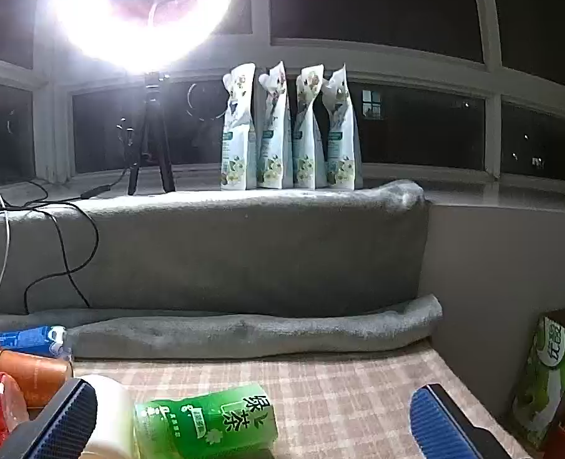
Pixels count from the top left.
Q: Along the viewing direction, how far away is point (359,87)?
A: 50.1 inches.
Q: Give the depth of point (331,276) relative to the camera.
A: 20.8 inches.
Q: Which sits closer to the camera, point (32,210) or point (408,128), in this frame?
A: Point (32,210).
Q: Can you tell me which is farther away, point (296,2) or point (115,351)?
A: Point (296,2).
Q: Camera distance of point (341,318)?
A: 19.2 inches.
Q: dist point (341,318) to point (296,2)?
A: 44.6 inches.
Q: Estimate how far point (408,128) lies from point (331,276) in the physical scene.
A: 38.9 inches.
